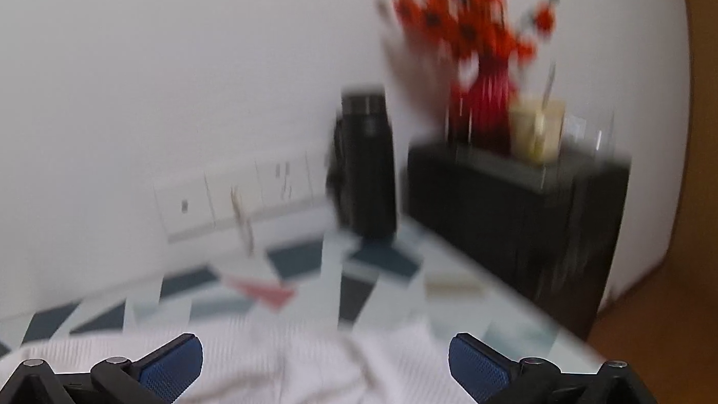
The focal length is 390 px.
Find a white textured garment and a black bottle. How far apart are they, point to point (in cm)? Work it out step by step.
White textured garment: at (308, 382), depth ≈ 37.5 cm
Black bottle: at (362, 175), depth ≈ 59.7 cm
Offset across the image ≈ 25.8 cm
Depth offset = 59.7 - 37.5 = 22.2 cm
Straight-line distance = √(offset across the image² + depth offset²) = √(25.8² + 22.2²) = 34.0 cm
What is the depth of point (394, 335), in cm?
40.0
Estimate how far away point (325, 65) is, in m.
0.590
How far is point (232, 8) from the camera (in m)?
0.504
